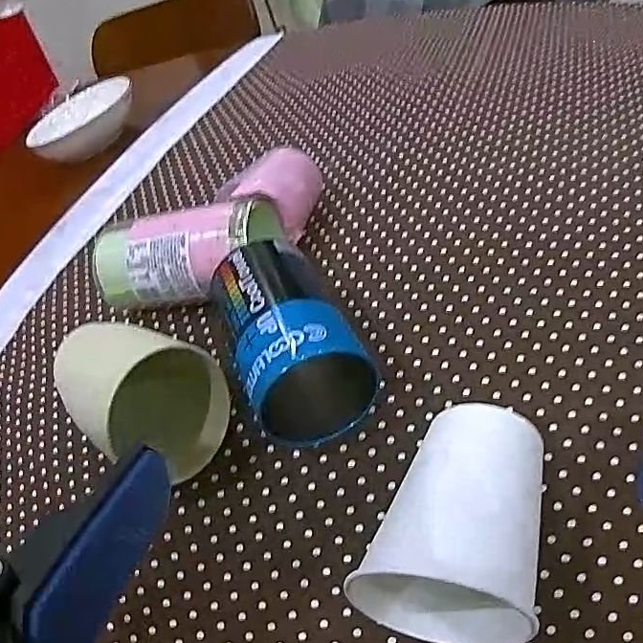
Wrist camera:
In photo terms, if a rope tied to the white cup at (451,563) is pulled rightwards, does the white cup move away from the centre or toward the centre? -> Away from the centre
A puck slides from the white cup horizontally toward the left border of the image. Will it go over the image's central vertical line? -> Yes
